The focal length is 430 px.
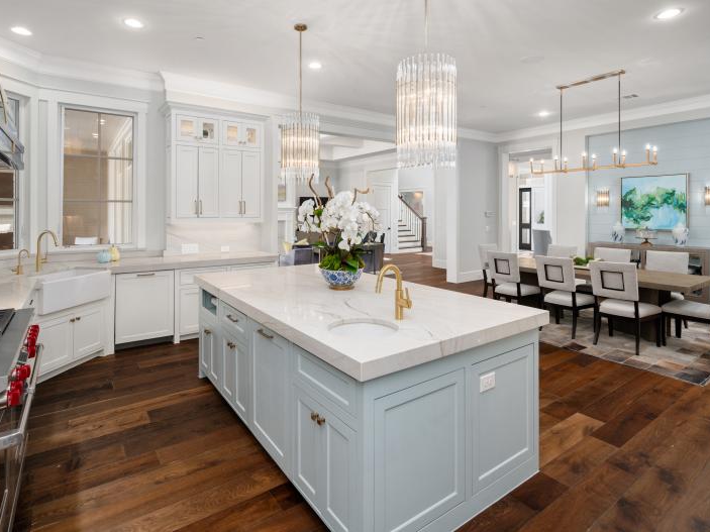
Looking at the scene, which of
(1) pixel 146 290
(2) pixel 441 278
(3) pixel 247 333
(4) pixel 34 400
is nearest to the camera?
(3) pixel 247 333

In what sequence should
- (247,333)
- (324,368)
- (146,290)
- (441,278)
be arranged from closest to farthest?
(324,368) → (247,333) → (146,290) → (441,278)

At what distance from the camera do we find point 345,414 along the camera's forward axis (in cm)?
154

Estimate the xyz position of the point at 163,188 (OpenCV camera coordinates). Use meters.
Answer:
(-2.20, -0.89, 4.84)

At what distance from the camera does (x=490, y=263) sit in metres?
5.61

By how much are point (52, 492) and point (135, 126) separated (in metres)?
3.87

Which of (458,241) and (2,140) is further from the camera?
(458,241)

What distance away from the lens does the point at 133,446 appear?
2497 mm

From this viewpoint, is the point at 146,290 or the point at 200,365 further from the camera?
the point at 146,290

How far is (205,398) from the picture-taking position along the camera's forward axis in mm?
3160

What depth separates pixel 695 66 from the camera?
4.68 meters

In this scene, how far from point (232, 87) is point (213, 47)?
3.63 ft

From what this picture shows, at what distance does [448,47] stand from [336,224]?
2.65 m

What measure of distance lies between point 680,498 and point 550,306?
12.4 ft

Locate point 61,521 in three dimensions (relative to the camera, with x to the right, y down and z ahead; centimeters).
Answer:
(-131, 114, 187)

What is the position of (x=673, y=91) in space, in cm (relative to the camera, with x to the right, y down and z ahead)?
(411, -226, 560)

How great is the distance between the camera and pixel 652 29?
148 inches

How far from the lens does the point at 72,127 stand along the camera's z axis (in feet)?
14.5

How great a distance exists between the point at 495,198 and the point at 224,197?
5.86 meters

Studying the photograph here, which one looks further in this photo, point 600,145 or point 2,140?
point 600,145

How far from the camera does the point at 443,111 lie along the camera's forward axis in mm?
2280

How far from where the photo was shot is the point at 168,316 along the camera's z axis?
4404 mm

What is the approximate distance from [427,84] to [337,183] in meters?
11.6
